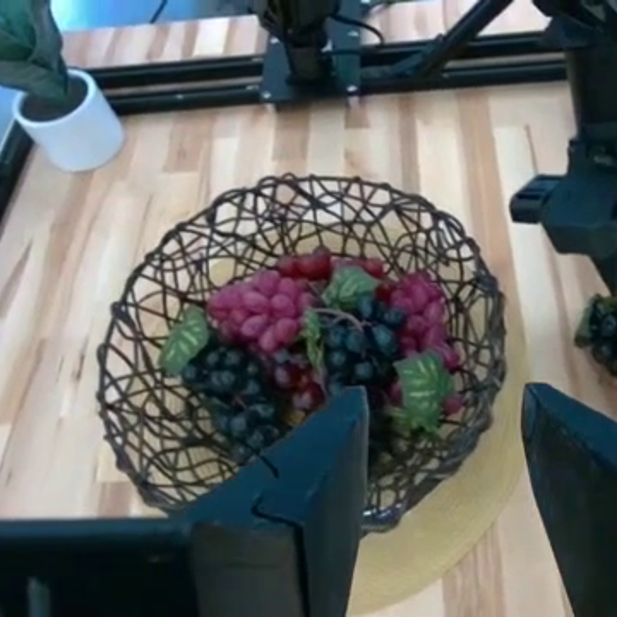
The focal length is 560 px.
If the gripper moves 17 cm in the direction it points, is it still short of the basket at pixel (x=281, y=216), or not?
yep

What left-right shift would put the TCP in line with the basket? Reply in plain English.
11.5 cm left, approximately.

